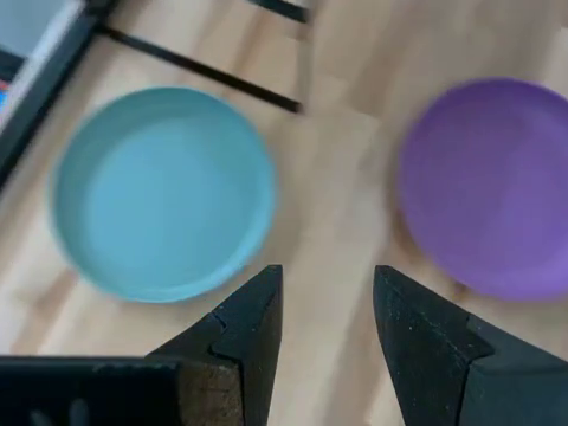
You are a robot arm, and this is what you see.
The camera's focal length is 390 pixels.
If you were aiming the camera, would you swing it right or left to put the purple plate located at 512,200 dead centre?
Right
Would nudging the camera rightward bring the purple plate located at 512,200 closer to the middle of the view?
Yes
